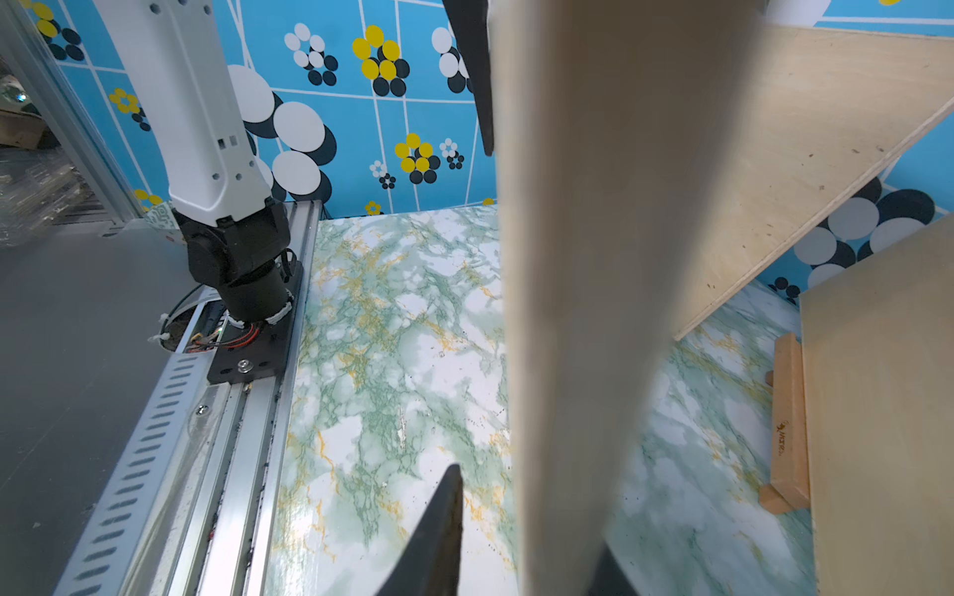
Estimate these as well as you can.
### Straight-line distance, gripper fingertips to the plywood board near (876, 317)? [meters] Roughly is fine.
0.44 m

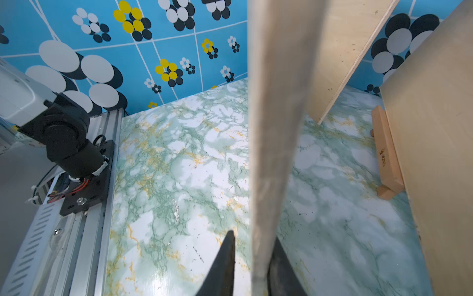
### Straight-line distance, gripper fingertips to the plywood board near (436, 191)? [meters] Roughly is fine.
0.21 m

